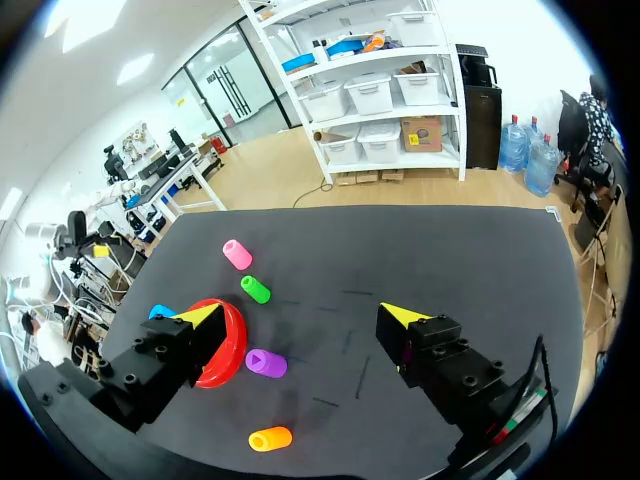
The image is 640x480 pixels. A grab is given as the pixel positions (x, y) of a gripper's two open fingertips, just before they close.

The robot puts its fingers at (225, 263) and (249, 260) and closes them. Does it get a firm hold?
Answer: Yes

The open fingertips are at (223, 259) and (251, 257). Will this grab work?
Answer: Yes

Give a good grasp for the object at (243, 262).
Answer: [[228, 265], [248, 245]]

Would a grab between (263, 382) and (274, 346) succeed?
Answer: Yes

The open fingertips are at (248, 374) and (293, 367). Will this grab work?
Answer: Yes

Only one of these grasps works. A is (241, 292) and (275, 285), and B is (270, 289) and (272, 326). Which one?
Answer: A

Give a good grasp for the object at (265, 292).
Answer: [[248, 302], [266, 281]]

